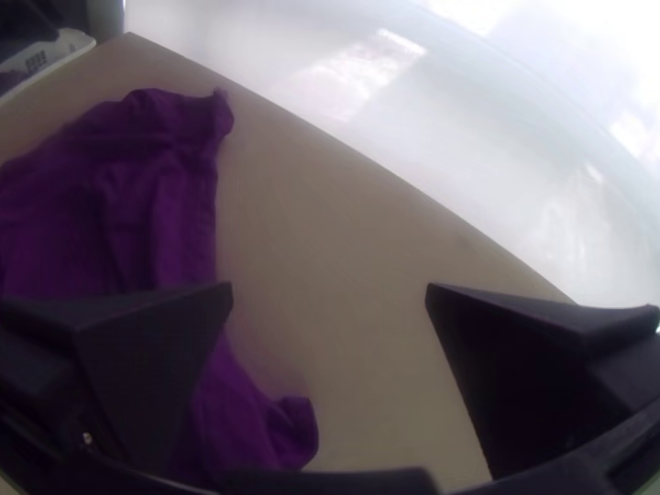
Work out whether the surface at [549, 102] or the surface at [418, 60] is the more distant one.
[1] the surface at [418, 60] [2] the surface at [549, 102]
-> [1]
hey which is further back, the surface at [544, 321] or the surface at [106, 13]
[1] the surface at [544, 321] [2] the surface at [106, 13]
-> [2]
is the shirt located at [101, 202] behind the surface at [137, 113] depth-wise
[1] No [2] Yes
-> [1]
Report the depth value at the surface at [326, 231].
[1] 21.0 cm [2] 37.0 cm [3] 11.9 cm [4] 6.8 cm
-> [2]
